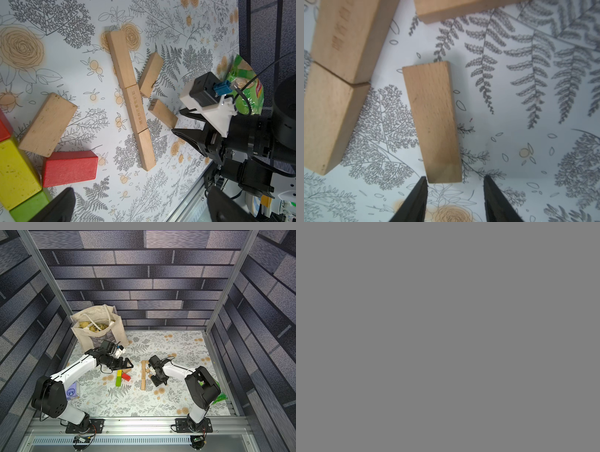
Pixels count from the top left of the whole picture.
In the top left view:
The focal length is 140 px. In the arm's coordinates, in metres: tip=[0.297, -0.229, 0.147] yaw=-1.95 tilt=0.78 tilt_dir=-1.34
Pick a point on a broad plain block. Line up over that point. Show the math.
Broad plain block: pixel (48, 124)
Going straight down, the gripper lands at: (88, 153)
Error right in the image ~ -0.043 m
Error up in the image ~ 0.040 m
Image right, in the arm's axes = (cos(yaw), sin(yaw)) = (cos(-1.95), sin(-1.95)) = (-0.370, -0.929)
Image up, in the arm's axes = (-sin(yaw), cos(yaw)) = (0.929, -0.370)
Move = error right * image right + error up * image up = -0.043 * (-0.370, -0.929) + 0.040 * (0.929, -0.370) = (0.053, 0.025) m
Target = tip + move = (0.297, -0.229) + (0.053, 0.025) = (0.350, -0.204) m
Distance to move = sqrt(0.053**2 + 0.025**2) = 0.059 m
Lined up to begin with (within 0.02 m)? 0.059 >= 0.02, so no
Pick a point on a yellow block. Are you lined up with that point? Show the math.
Yellow block: pixel (3, 167)
Going straight down, the gripper lands at: (88, 153)
Error right in the image ~ -0.078 m
Error up in the image ~ 0.006 m (as if seen from straight overhead; perspective puts the point's pixel below the landing spot)
Image right, in the arm's axes = (cos(yaw), sin(yaw)) = (cos(-1.95), sin(-1.95)) = (-0.370, -0.929)
Image up, in the arm's axes = (-sin(yaw), cos(yaw)) = (0.929, -0.370)
Move = error right * image right + error up * image up = -0.078 * (-0.370, -0.929) + 0.006 * (0.929, -0.370) = (0.034, 0.070) m
Target = tip + move = (0.297, -0.229) + (0.034, 0.070) = (0.331, -0.159) m
Distance to move = sqrt(0.034**2 + 0.070**2) = 0.078 m
Lined up (within 0.02 m)? 0.078 >= 0.02, so no
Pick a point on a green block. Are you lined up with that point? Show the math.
Green block: pixel (31, 207)
Going straight down, the gripper lands at: (88, 153)
Error right in the image ~ -0.060 m
Error up in the image ~ -0.039 m
Image right, in the arm's axes = (cos(yaw), sin(yaw)) = (cos(-1.95), sin(-1.95)) = (-0.370, -0.929)
Image up, in the arm's axes = (-sin(yaw), cos(yaw)) = (0.929, -0.370)
Move = error right * image right + error up * image up = -0.060 * (-0.370, -0.929) + (-0.039) * (0.929, -0.370) = (-0.014, 0.070) m
Target = tip + move = (0.297, -0.229) + (-0.014, 0.070) = (0.283, -0.159) m
Distance to move = sqrt((-0.014)**2 + 0.070**2) = 0.071 m
Lined up (within 0.02 m)? 0.071 >= 0.02, so no
